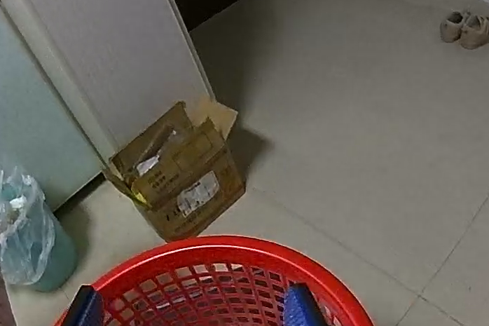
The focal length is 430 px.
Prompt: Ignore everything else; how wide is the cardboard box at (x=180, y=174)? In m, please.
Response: approx. 0.308 metres

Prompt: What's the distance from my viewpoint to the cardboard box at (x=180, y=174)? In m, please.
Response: approx. 1.050 metres

